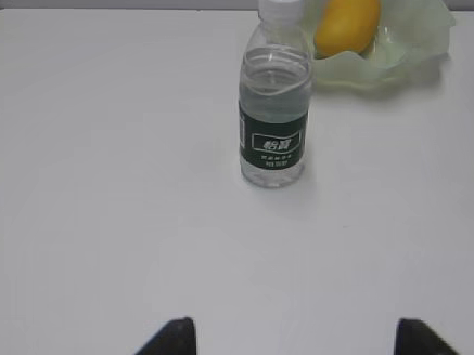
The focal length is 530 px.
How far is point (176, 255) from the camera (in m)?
0.418
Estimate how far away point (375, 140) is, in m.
0.525
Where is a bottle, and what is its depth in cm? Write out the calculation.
Pixel: (276, 66)
Edges: (239, 83), (310, 86)
Span in the image = √((310 − 239)² + (86 − 83)²) = 71 px
Physical span ≈ 5.4 cm
Distance from the camera = focal length × physical span / span in the image = 530 × 5.4 / 71 = 40.3 cm
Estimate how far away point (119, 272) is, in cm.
40.6
